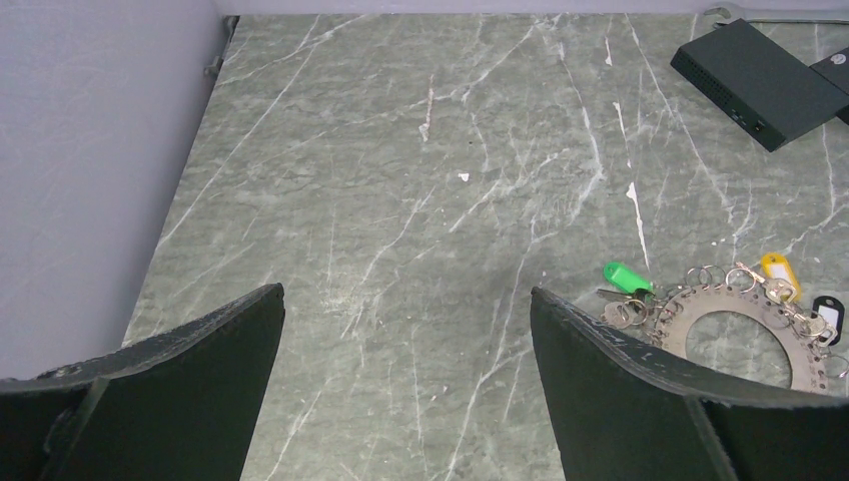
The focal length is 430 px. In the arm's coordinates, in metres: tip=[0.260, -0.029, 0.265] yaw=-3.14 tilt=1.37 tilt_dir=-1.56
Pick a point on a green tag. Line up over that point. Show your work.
Green tag: pixel (620, 276)
Where the gripper would land: (423, 399)
Error right in the picture ≈ 0.187 m
Error up in the picture ≈ 0.112 m
Picture right, in the arm's axes = (cos(yaw), sin(yaw)) = (cos(-3.14), sin(-3.14)) = (-1.000, -0.002)
Picture up, in the arm's axes = (-sin(yaw), cos(yaw)) = (0.002, -1.000)
Move = error right · picture right + error up · picture up = 0.187 · (-1.000, -0.002) + 0.112 · (0.002, -1.000) = (-0.187, -0.112) m
Goal = tip + move = (0.260, -0.029) + (-0.187, -0.112) = (0.073, -0.141) m
Length of the move = √((-0.187)² + (-0.112)²) = 0.218 m
Already lined up (within 0.02 m)? 0.218 ≥ 0.02, so no
